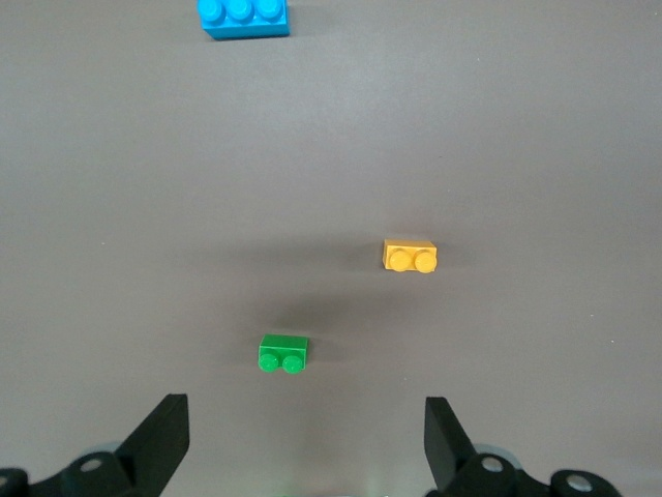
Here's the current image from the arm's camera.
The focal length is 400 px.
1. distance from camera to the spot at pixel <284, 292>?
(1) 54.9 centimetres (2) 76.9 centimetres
1
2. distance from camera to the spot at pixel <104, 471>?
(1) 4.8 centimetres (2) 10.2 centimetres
2
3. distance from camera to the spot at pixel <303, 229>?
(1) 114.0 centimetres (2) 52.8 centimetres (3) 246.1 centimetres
2
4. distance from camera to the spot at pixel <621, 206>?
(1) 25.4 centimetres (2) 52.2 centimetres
2
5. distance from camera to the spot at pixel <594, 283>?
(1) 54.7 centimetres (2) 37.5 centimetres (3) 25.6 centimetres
1
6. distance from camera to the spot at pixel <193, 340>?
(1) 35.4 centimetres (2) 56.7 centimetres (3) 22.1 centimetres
2
